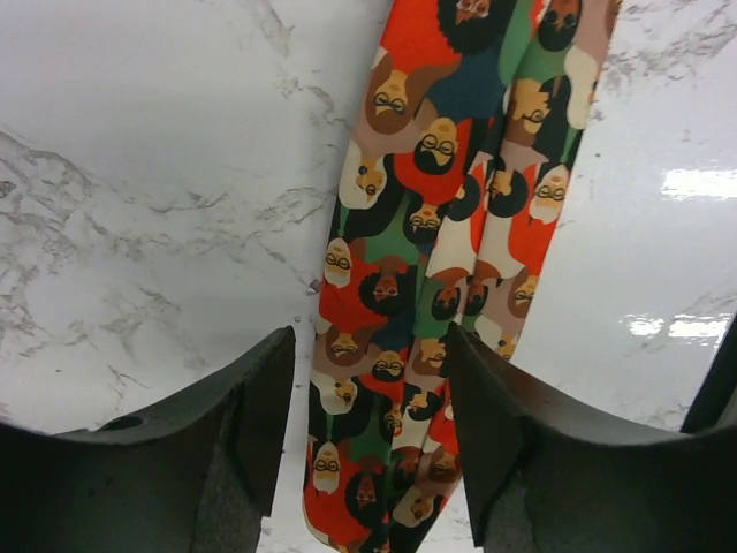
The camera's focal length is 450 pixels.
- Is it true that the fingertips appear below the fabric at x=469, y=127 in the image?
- Yes
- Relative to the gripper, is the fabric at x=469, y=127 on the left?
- No
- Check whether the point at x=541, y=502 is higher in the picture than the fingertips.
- No
